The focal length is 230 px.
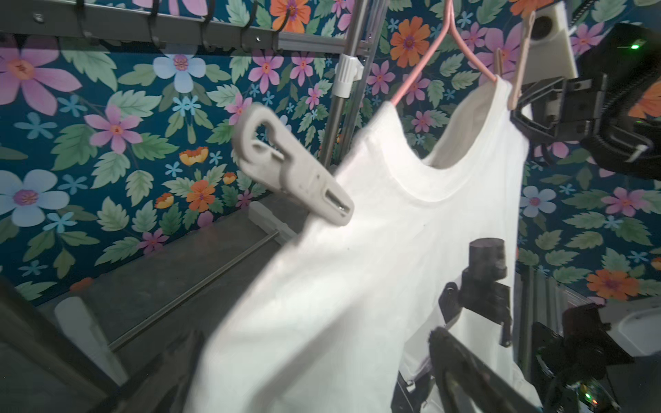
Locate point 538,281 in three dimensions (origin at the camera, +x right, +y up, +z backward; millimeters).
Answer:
(636, -201, -669)

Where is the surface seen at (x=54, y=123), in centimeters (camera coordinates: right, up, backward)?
(-37.7, 11.3, -32.7)

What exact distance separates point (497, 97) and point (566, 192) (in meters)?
0.629

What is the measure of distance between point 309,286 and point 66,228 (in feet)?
1.693

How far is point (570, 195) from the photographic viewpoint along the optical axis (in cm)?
59.9

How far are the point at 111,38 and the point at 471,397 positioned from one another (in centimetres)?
47.3

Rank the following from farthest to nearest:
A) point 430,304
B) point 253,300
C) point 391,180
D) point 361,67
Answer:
point 361,67 → point 430,304 → point 391,180 → point 253,300

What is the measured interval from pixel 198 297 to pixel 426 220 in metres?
0.455

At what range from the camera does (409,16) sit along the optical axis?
0.663 metres

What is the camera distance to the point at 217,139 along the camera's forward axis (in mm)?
523

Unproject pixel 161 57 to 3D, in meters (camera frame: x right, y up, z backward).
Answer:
(-0.261, 0.233, -0.380)

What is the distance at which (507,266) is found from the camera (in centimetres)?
28.3

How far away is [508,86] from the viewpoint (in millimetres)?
221

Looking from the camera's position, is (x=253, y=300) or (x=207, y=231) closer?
(x=253, y=300)

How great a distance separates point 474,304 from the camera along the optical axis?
0.846 ft

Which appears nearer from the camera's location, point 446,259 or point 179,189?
point 446,259

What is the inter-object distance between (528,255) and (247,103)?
35.75 inches

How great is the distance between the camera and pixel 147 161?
43.8cm

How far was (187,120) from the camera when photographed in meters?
0.457

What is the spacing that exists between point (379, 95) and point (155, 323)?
850 millimetres

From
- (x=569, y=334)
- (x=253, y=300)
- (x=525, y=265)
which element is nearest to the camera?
(x=253, y=300)

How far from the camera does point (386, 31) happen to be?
715 millimetres

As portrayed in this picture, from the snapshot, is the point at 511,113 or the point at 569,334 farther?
the point at 569,334
